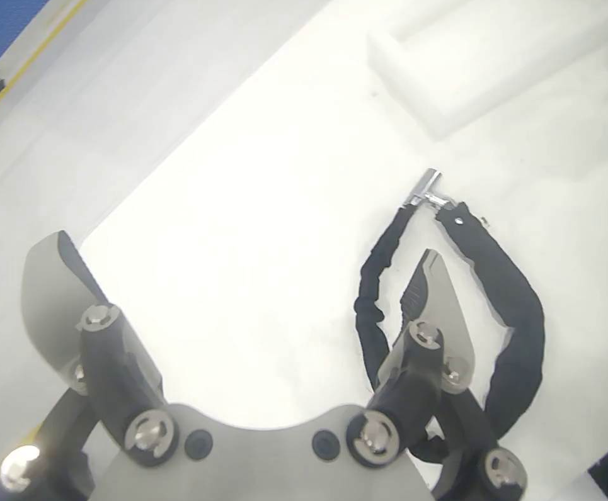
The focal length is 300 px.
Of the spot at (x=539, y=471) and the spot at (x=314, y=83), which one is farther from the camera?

spot at (x=314, y=83)

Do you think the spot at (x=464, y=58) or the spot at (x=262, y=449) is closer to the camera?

spot at (x=262, y=449)

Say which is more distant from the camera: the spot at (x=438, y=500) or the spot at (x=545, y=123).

spot at (x=545, y=123)

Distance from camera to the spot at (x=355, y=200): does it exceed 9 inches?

Yes

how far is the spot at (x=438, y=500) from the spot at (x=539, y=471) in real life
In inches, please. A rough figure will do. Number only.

12

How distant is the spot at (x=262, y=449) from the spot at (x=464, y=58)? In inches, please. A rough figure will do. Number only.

18

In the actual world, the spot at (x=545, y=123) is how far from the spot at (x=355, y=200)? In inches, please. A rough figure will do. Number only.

9

